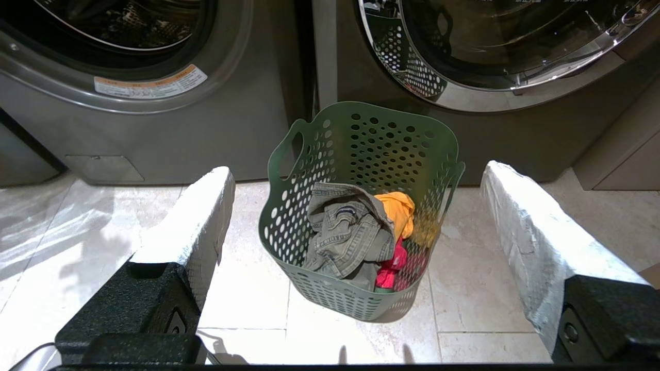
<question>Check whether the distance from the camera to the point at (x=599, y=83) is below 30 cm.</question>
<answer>no</answer>
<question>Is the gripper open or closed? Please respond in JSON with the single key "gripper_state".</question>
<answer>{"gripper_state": "open"}</answer>
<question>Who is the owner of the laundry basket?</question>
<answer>The owner of the basket cannot be determined from the photo.</answer>
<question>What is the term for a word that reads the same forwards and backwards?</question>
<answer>A word that reads the same forwards and backwards is called a palindrome.</answer>
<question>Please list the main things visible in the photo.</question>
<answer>Two front-loading machines, a laundry basket, clothes, a tiled floor, gripper fingers</answer>
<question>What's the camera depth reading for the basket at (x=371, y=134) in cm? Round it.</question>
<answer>75</answer>
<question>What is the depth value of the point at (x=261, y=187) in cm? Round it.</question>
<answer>97</answer>
